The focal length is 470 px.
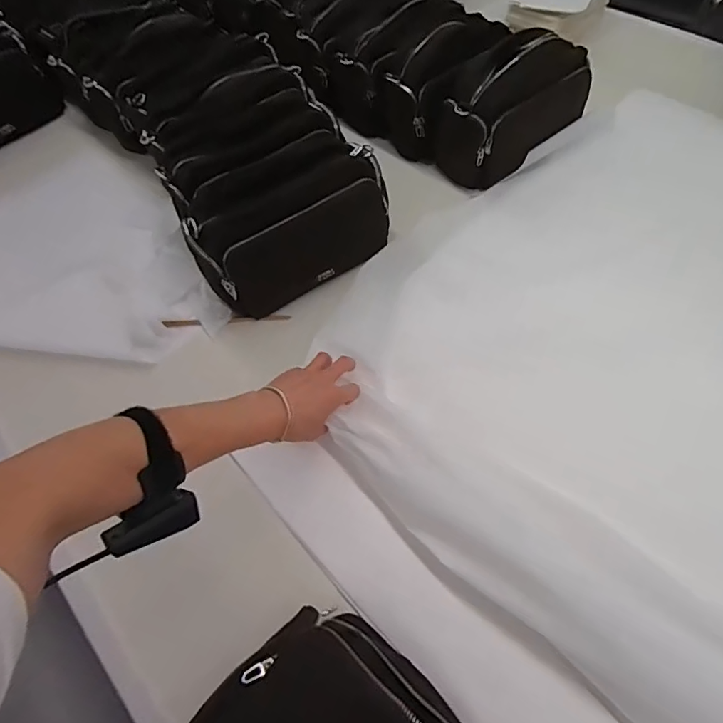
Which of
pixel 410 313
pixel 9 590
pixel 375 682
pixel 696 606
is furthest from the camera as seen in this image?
pixel 410 313

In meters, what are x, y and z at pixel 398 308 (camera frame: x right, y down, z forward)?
(0.051, -0.075, 0.637)

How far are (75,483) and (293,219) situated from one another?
0.38 meters

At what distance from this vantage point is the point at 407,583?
19.88 inches

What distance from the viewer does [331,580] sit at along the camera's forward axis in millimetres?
518

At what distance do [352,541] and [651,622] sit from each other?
299mm

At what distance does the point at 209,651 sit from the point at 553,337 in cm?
54.2

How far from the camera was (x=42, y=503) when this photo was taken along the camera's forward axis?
0.31 metres

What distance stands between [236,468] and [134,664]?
200mm

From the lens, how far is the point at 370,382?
0.59 metres

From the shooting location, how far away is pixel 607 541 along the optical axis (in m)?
0.51

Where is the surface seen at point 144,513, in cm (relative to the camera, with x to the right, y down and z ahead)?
(-17.0, 11.8, 39.7)

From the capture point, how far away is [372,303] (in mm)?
634

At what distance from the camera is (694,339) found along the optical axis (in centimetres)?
61.0

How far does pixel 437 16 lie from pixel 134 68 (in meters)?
0.51

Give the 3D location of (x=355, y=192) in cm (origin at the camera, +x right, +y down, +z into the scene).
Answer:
(-0.8, -22.4, 60.7)

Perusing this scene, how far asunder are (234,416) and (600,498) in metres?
0.41

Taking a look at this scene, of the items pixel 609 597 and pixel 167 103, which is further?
pixel 167 103

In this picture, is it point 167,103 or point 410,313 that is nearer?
point 410,313

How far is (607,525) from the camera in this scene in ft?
1.69

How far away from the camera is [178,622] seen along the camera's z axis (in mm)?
519

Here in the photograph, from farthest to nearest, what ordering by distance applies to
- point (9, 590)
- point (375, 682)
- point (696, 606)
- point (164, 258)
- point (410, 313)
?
point (164, 258) > point (410, 313) > point (696, 606) > point (375, 682) > point (9, 590)

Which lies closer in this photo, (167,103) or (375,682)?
(375,682)
